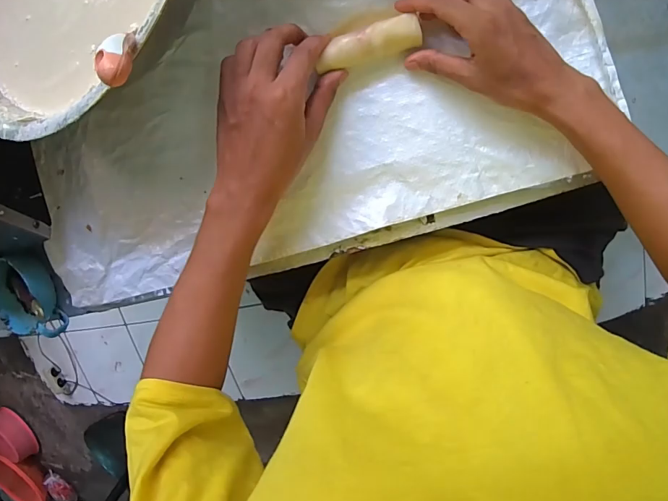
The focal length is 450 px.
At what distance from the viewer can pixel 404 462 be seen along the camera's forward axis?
224 mm

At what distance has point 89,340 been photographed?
138.0 centimetres

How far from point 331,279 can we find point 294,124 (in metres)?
0.209

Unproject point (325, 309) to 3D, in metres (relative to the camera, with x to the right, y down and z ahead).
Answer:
(-0.010, 0.065, 0.485)

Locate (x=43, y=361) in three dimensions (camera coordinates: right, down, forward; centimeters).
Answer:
(-111.0, 46.1, 140.3)

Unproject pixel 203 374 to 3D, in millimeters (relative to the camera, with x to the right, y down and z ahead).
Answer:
(-114, 109, 365)

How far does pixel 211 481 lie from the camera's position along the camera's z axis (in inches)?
11.50

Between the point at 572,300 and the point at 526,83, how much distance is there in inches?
8.07

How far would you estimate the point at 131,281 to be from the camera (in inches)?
17.79

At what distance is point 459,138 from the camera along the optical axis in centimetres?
36.6

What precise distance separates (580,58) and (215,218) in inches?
13.40

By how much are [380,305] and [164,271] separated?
22.1 centimetres

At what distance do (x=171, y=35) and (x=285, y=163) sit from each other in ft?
0.564

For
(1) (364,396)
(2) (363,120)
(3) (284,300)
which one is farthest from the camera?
(3) (284,300)

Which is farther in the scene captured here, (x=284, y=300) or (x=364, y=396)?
(x=284, y=300)

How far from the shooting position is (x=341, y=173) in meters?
0.389

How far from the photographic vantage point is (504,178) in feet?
1.200

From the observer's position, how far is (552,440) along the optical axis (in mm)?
193

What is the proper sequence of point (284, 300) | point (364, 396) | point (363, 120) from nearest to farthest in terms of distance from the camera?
point (364, 396) → point (363, 120) → point (284, 300)

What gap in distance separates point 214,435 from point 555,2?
482mm

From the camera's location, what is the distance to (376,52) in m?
0.335
